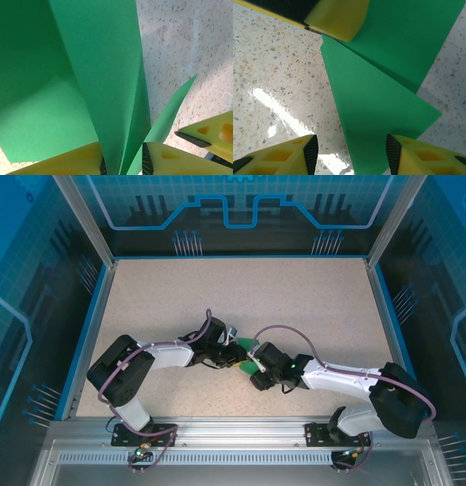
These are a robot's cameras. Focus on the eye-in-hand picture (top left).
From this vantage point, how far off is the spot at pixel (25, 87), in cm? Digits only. 10.4
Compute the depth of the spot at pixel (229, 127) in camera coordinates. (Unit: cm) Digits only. 15.1
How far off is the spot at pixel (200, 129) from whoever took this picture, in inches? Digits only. 6.0
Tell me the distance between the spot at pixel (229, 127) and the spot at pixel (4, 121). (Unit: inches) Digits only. 4.8
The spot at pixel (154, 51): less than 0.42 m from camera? yes
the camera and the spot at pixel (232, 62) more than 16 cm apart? yes
